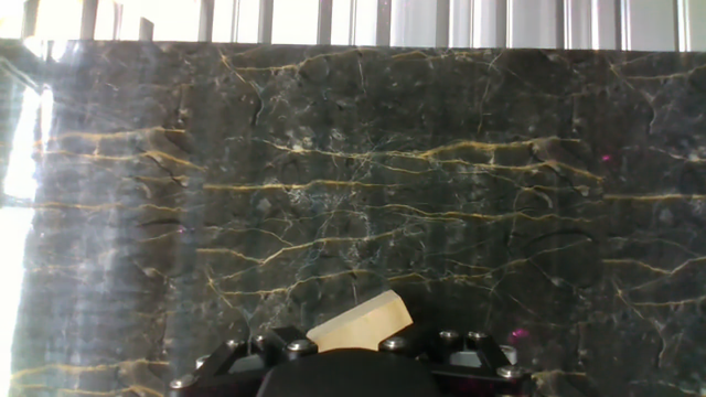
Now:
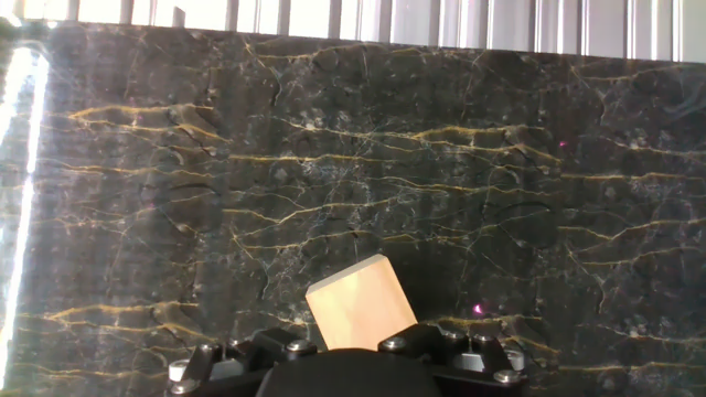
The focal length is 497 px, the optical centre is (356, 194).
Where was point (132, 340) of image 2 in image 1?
out of view
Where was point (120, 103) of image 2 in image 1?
[80, 129]
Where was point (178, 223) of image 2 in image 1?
[144, 266]
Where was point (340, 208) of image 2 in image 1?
[335, 244]
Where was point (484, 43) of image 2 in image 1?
[503, 42]
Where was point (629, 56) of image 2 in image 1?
[682, 49]
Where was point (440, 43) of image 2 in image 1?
[450, 44]
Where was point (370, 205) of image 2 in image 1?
[370, 239]
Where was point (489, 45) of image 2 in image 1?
[509, 44]
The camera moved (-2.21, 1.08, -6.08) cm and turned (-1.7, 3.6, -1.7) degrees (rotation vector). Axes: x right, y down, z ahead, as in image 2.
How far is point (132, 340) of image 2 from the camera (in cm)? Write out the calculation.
In image 1: out of view, so can't triangulate
Depth by eye: about 35.8 cm
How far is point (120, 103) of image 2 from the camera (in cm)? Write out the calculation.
In image 1: (80, 129)
Lens distortion: small
Corrected for the turn = (80, 129) rotated by (1.7, -3.6, 1.7) degrees = (39, 102)
Shift in x = 39 - 120 = -81 px
Pixels from centre = 39 - 356 = -317 px
Depth = (focal length * move right - pixels from centre * move ahead) / shift = (497 * (-2.21) - (-317) * (-6.08)) / (-81) = (-1098.37 - 1927.36) / (-81) = -3025.73 / (-81) = 37.4 cm
